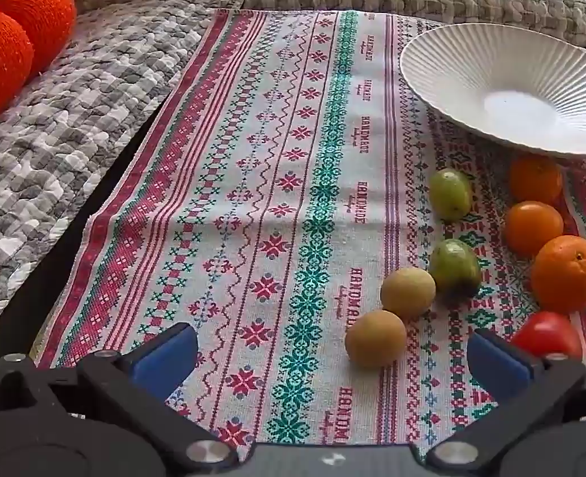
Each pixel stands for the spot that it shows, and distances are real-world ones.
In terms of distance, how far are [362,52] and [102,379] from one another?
383 millimetres

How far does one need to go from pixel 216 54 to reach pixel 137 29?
0.100m

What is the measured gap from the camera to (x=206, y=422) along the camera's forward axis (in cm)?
18.3

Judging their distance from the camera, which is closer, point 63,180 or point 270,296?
point 270,296

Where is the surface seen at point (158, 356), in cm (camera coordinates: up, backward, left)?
(-3.3, -11.3, 3.9)

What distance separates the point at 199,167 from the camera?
300mm

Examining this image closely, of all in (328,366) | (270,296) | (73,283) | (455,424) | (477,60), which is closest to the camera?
(455,424)

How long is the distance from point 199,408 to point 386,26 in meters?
0.397

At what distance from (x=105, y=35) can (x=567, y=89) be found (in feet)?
1.561

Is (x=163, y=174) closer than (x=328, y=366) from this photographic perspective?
No

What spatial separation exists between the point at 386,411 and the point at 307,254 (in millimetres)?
101

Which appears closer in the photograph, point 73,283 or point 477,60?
point 73,283

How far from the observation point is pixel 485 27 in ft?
1.134

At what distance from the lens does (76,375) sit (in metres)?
0.088

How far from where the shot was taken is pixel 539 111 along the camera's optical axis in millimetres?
304

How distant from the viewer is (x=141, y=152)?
1.082 feet

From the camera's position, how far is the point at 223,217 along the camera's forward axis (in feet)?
0.856

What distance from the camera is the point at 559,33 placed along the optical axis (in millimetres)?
404

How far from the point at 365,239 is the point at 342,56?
0.726 feet

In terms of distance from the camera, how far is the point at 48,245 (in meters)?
0.249

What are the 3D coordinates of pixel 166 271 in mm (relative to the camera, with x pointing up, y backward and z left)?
(-20, -246, 77)

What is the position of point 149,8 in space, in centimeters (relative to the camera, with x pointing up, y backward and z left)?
(28.0, -44.3, 18.3)

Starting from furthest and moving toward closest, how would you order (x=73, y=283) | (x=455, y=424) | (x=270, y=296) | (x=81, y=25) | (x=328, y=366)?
(x=81, y=25) → (x=73, y=283) → (x=270, y=296) → (x=328, y=366) → (x=455, y=424)
